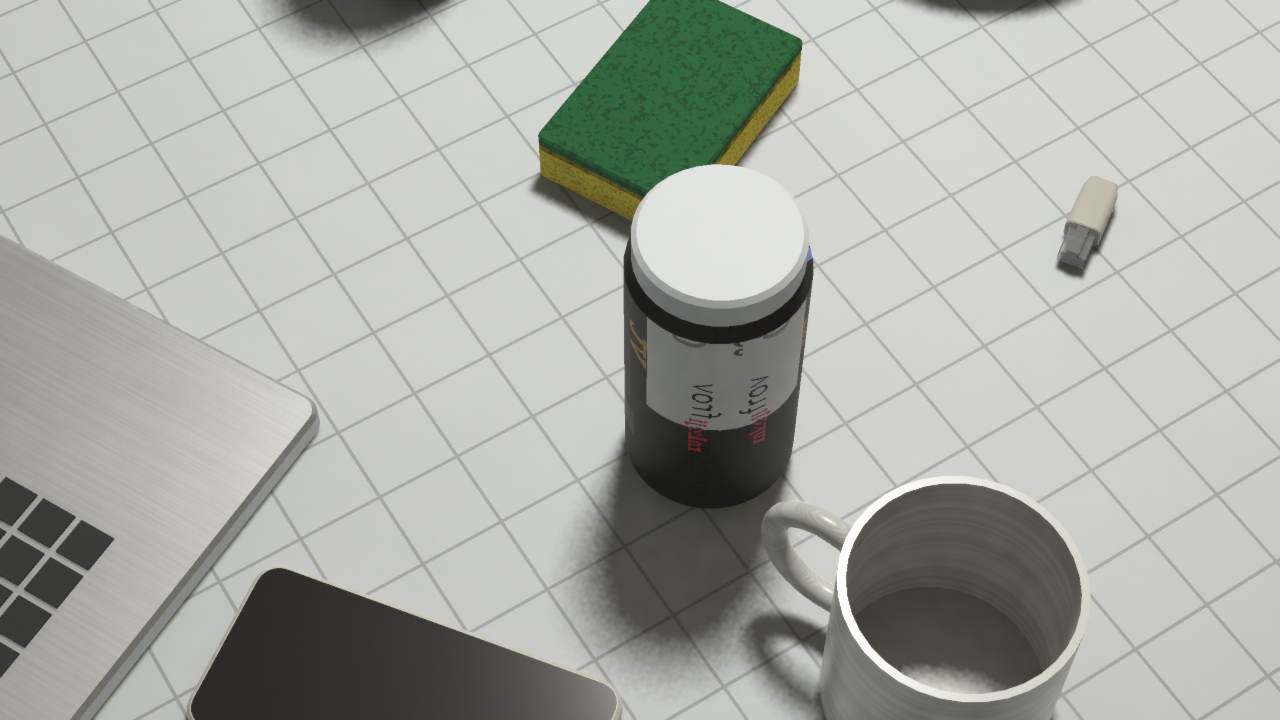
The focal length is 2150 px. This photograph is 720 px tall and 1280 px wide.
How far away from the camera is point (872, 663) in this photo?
73.0 centimetres

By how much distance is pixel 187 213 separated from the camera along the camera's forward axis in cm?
93.8

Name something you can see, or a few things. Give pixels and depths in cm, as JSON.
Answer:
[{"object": "jar", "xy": [714, 334], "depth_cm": 75.1}, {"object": "plug", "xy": [1087, 220], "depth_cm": 92.0}]

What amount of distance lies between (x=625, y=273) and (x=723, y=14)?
236 millimetres

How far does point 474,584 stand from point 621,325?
0.13 metres

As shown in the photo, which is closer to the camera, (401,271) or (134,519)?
(134,519)

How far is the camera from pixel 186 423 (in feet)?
2.84

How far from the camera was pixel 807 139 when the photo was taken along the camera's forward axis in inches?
37.80

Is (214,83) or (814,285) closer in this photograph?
(814,285)

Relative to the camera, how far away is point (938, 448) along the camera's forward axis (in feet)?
2.86

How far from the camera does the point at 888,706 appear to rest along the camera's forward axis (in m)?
0.74

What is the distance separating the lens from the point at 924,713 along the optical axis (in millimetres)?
735

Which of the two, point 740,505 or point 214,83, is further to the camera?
point 214,83

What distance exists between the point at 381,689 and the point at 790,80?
13.30 inches

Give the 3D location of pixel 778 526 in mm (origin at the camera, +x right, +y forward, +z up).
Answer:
(51, 785, -61)

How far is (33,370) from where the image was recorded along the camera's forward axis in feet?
2.88

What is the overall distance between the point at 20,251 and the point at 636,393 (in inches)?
11.27

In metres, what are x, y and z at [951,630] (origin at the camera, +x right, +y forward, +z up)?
(0.119, 0.824, -0.104)
